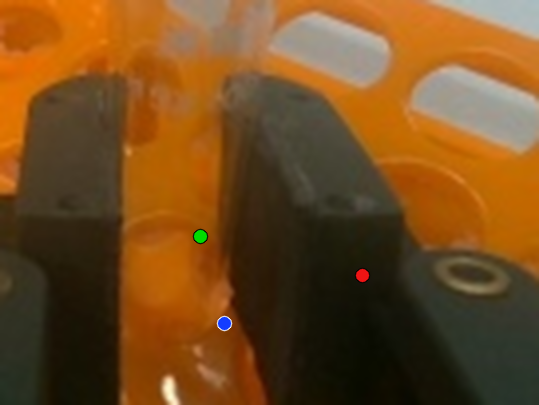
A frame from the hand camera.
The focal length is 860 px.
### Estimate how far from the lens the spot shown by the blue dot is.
approximately 9.9 centimetres

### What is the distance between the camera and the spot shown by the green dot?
approximately 9.4 centimetres

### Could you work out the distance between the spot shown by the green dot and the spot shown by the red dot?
approximately 2.0 centimetres

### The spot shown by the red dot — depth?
approximately 8.2 centimetres

